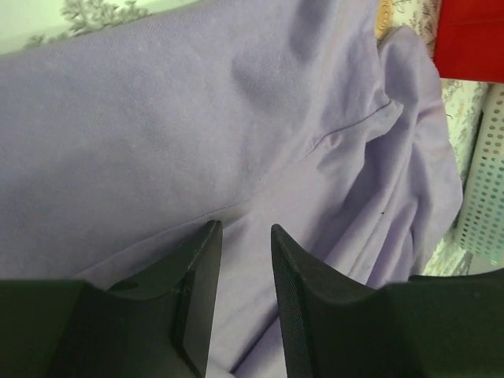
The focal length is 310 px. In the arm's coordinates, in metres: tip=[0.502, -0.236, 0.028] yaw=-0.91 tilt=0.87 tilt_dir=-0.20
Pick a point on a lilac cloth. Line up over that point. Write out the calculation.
Lilac cloth: pixel (253, 114)
Spot straight below the gripper: (230, 222)
Gap right in the image ≈ 0.014 m
Gap up in the image ≈ 0.052 m
Image right, in the arm's axes = (cos(yaw), sin(yaw)) = (cos(-0.91), sin(-0.91)) = (0.614, -0.790)
Image up, in the arm's axes = (-sin(yaw), cos(yaw)) = (0.790, 0.614)
Move = gap right × image right + gap up × image up = 0.014 × (0.614, -0.790) + 0.052 × (0.790, 0.614) = (0.050, 0.021) m
Target = tip + move = (0.502, -0.236) + (0.050, 0.021) = (0.552, -0.215) m
Length of the move = √(0.050² + 0.021²) = 0.054 m
Already lined up (within 0.02 m)? 0.054 ≥ 0.02, so no
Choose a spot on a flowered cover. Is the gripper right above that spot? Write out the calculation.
Flowered cover: pixel (32, 24)
Spot straight below the gripper: (230, 222)
Gap right in the image ≈ -0.069 m
Gap up in the image ≈ 0.083 m
Image right, in the arm's axes = (cos(yaw), sin(yaw)) = (cos(-0.91), sin(-0.91)) = (0.614, -0.790)
Image up, in the arm's axes = (-sin(yaw), cos(yaw)) = (0.790, 0.614)
Move = gap right × image right + gap up × image up = -0.069 × (0.614, -0.790) + 0.083 × (0.790, 0.614) = (0.023, 0.105) m
Target = tip + move = (0.502, -0.236) + (0.023, 0.105) = (0.525, -0.131) m
Length of the move = √(0.023² + 0.105²) = 0.107 m
Lined up (within 0.02 m)? 0.107 ≥ 0.02, so no
